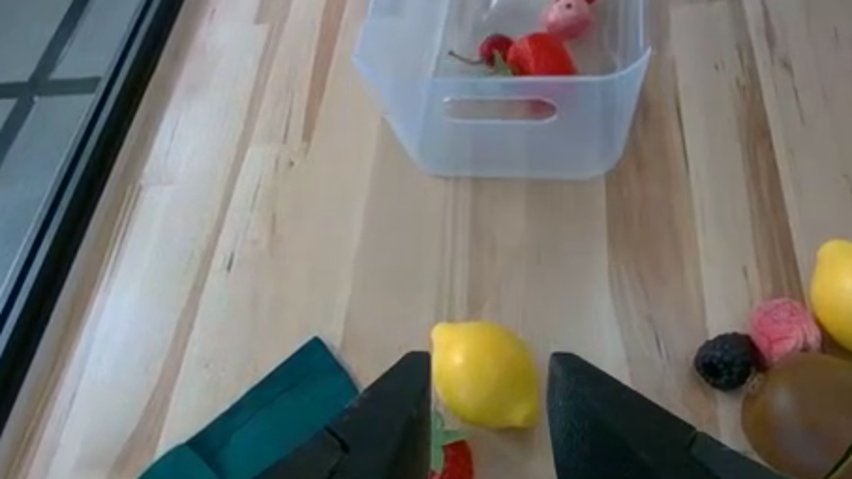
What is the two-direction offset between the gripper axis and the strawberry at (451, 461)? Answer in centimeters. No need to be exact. left by 1 centimeter and down by 11 centimeters
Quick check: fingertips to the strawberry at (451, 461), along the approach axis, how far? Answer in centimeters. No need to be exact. 12 centimeters
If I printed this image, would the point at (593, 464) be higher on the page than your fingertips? no
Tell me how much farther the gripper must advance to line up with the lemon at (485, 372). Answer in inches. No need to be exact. 5 inches
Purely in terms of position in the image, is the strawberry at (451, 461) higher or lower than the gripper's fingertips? lower
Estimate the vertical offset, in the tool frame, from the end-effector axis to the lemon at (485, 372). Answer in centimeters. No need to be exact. down by 7 centimeters
